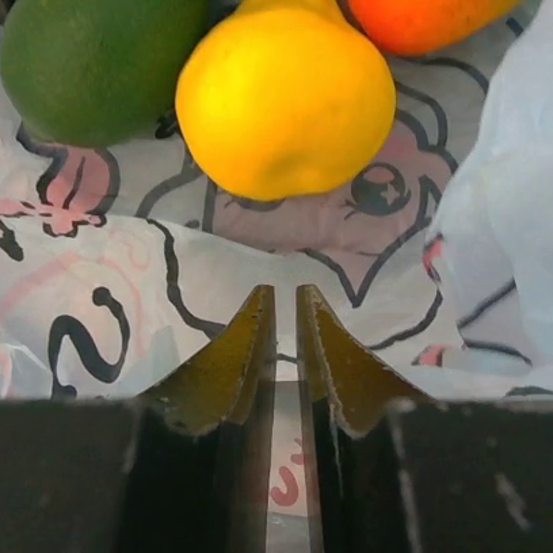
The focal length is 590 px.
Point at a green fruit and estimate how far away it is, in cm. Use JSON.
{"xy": [105, 25], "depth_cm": 18.9}
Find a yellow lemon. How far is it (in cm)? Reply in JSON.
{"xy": [283, 95], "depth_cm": 18.4}
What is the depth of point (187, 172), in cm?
24.8
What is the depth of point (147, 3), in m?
0.192
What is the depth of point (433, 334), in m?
0.233
